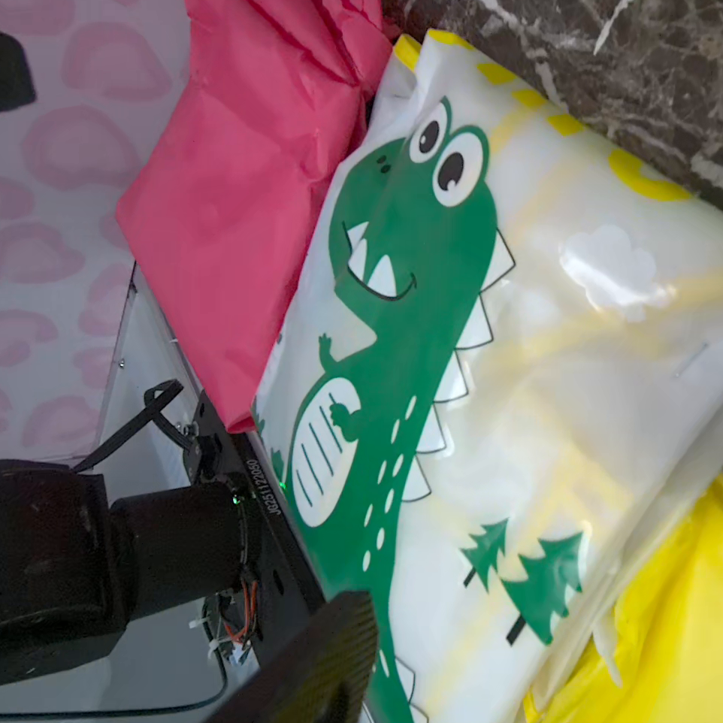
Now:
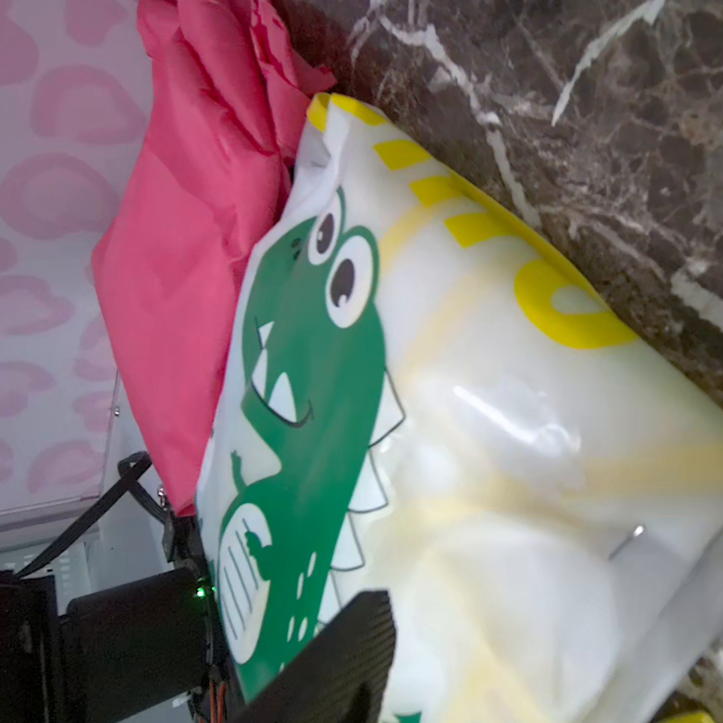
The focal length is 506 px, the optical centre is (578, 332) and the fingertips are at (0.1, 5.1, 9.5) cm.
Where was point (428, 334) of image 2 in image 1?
[535, 201]
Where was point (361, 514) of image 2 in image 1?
[468, 350]
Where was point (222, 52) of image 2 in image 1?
[293, 3]
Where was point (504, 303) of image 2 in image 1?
[602, 172]
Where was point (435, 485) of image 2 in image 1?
[535, 323]
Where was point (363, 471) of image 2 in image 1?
[472, 314]
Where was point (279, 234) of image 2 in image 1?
[364, 153]
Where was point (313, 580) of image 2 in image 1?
[412, 420]
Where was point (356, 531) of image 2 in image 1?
[462, 365]
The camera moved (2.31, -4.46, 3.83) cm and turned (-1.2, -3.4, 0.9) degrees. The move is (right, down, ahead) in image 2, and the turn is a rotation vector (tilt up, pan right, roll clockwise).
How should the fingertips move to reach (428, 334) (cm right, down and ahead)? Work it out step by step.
Match in image 1: (535, 201)
Lens distortion: small, but non-square pixels can throw off triangulation
Depth by eye ≈ 12.0 cm
Right of the camera = (x − centre x) × depth / focal length = (428 − 578) × 12.0 / 506 = -3.6 cm
Down from the camera = (y − centre y) × depth / focal length = (334 − 332) × 12.0 / 506 = 0.0 cm
From the fingertips = (right, down, depth) − fingertips = (-3.6, 0.0, 12.0) − (0.1, 5.1, 9.5) = (-3.7, -5.1, 2.5) cm
If I closed now, would that point be between the fingertips? no
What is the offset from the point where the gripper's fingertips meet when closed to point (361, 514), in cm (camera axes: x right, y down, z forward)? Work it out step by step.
Match in image 1: (468, 350)
Lens distortion: small
Corrected for the turn = (468, 350) rotated by (1.2, 3.4, -0.9) degrees = (499, 341)
Disparity in y = 341 − 514 = -173 px
Pixels from centre = 341 − 332 = 9 px
Depth = (focal length × move down − pixels from centre × move ahead) / disparity = (506 × (-4.46) − 9 × 3.83) / (-173) = (-2256.76 − 34.47) / (-173) = -2291.23 / (-173) = 13.2 cm
Right of the camera ≈ -5.7 cm
Down from the camera ≈ 4.4 cm
From the fingertips = (right, down, depth) − fingertips = (-5.7, 4.4, 13.2) − (0.1, 5.1, 9.5) = (-5.8, -0.7, 3.7) cm
If I closed now, would that point be between the fingertips? no
